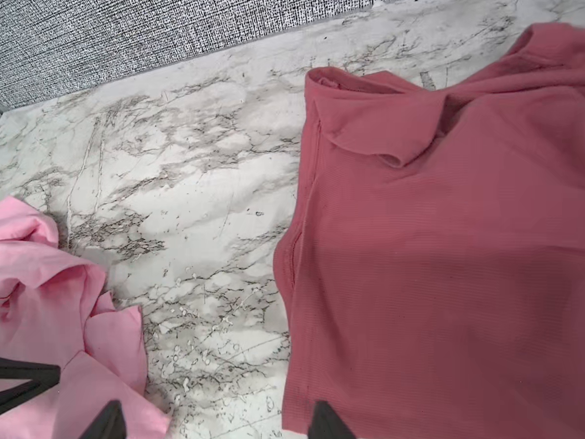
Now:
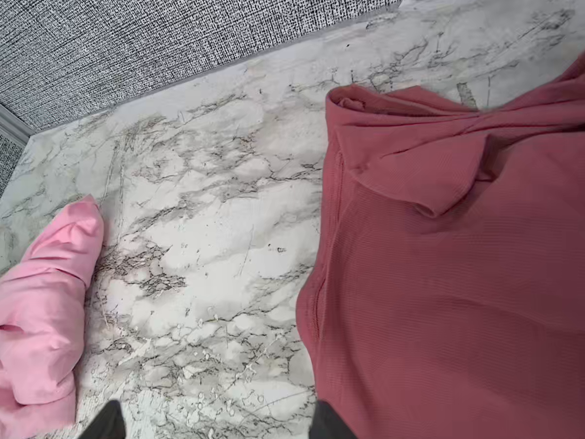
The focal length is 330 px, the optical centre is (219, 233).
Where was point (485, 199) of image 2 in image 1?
[442, 150]
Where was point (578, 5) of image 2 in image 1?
[519, 13]
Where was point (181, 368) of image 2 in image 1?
[157, 325]
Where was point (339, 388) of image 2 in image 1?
[311, 329]
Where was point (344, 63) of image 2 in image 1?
[322, 52]
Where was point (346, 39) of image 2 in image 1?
[324, 32]
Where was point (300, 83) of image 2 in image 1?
[281, 69]
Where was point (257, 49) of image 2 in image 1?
[241, 39]
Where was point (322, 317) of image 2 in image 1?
[298, 262]
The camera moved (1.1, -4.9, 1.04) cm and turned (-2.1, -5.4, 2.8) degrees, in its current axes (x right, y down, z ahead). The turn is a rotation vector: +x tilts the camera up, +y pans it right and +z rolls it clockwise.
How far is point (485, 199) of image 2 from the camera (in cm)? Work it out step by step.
In image 1: (442, 150)
Lens distortion: small
Without the rotation = (442, 150) rotated by (2.1, 5.4, -2.8) degrees = (488, 118)
Parallax in y = 118 - 199 = -81 px
Pixels from centre = 118 - 233 = -115 px
Depth = (focal length × move down - pixels from centre × move ahead) / parallax = (330 × (-4.9) - (-115) × 1.04) / (-81) = (-1617 - (-119.6)) / (-81) = -1497.4 / (-81) = 18.5 cm
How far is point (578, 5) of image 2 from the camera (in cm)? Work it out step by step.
In image 1: (519, 13)
Lens distortion: small, but non-square pixels can throw off triangulation
Depth by eye ≈ 27.7 cm
